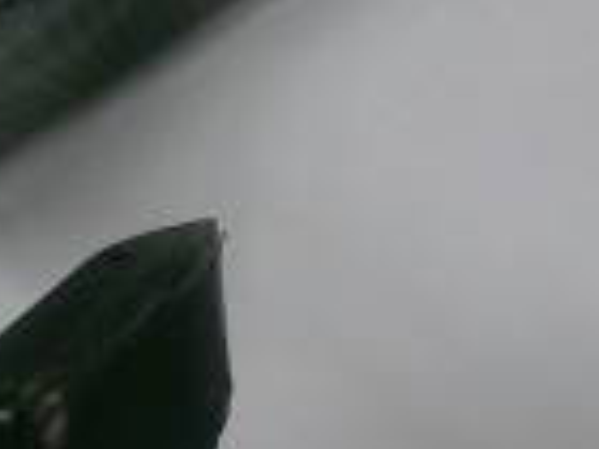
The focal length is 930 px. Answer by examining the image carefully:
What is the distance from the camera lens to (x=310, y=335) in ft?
0.89

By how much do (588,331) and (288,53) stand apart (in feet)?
0.50

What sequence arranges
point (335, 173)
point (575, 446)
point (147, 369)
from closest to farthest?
point (147, 369)
point (575, 446)
point (335, 173)

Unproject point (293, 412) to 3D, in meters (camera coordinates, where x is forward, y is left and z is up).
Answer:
(0.257, 0.001, -0.051)

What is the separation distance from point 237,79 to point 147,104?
3.1cm

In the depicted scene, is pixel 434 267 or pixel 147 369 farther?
pixel 434 267

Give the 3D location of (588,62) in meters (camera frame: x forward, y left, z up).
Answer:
(0.321, -0.103, 0.059)

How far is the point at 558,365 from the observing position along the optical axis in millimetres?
251

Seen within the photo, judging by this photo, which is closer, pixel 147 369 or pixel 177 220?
pixel 147 369

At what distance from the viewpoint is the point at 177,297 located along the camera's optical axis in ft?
0.28

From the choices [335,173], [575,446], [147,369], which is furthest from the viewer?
[335,173]

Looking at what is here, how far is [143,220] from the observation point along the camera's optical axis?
30.6 cm

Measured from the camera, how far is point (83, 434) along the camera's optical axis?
7.2cm

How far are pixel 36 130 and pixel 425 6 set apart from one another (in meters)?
0.14

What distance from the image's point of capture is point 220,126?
0.33 metres

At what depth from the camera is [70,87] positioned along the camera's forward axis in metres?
0.33

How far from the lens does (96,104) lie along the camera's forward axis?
1.111 feet

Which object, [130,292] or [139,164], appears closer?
[130,292]

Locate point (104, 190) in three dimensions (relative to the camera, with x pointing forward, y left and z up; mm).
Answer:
(315, 59, 11)

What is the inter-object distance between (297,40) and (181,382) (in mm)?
275

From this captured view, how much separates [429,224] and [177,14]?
0.13 metres

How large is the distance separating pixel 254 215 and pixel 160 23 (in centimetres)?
9.0

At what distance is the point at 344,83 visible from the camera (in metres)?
0.33
